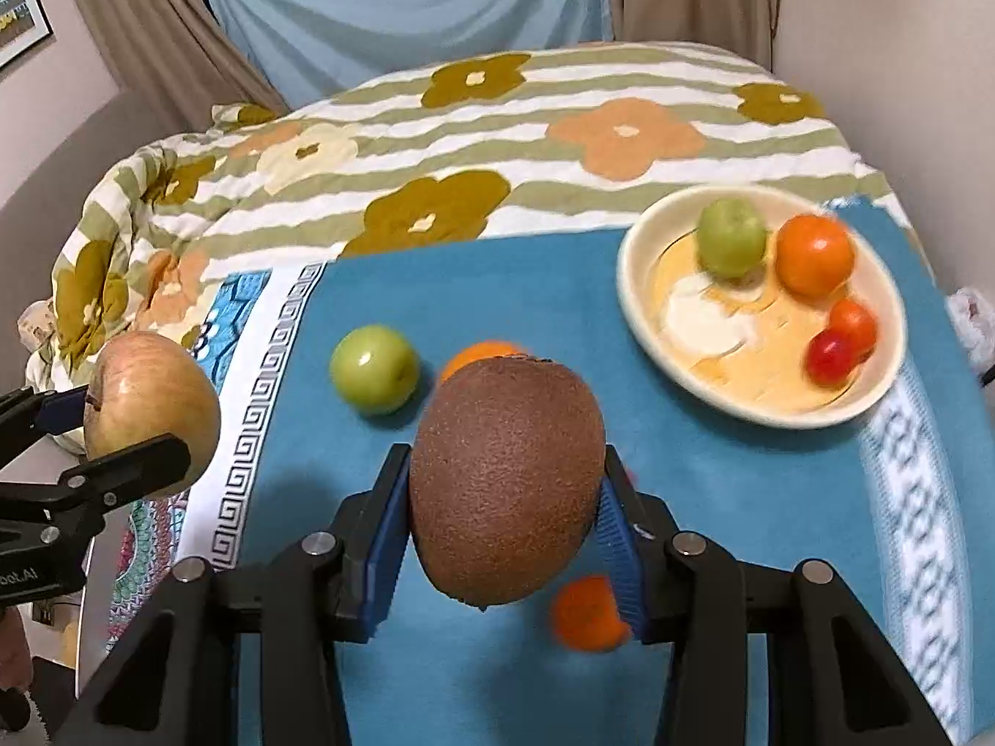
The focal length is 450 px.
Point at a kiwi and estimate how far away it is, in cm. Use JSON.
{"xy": [508, 450], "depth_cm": 9.2}
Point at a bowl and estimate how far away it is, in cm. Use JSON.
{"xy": [671, 219], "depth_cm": 29.8}
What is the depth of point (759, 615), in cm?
5.8
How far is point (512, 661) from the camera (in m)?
0.178
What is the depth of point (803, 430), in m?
0.214
